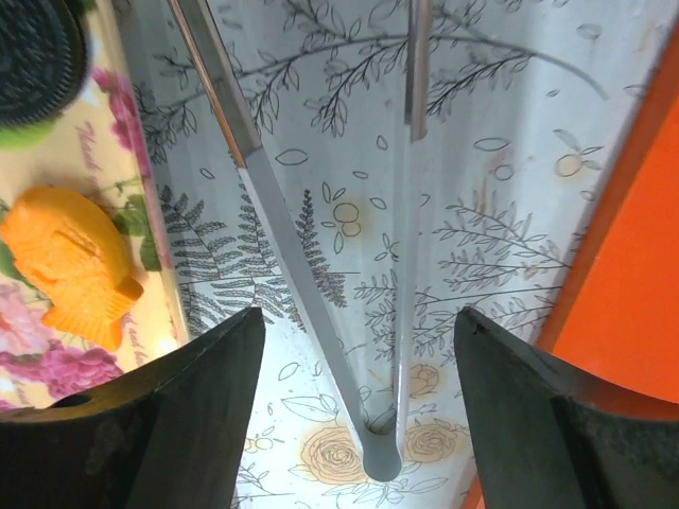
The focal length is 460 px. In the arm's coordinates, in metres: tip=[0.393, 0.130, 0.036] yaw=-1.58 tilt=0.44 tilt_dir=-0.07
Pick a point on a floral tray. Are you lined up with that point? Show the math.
Floral tray: at (0, 365)
Spot straight below the gripper: (356, 276)
Gap right in the picture ≈ -0.144 m
Gap up in the picture ≈ -0.033 m
Picture right, in the arm's axes = (cos(yaw), sin(yaw)) = (cos(-1.58), sin(-1.58)) = (-0.009, -1.000)
Picture up, in the arm's axes = (-sin(yaw), cos(yaw)) = (1.000, -0.009)
Move = gap right · picture right + gap up · picture up = -0.144 · (-0.009, -1.000) + (-0.033) · (1.000, -0.009) = (-0.032, 0.144) m
New position = tip + move = (0.393, 0.130) + (-0.032, 0.144) = (0.361, 0.274) m
Length of the move = √((-0.032)² + 0.144²) = 0.148 m
Lined up (within 0.02 m)? 0.148 ≥ 0.02, so no
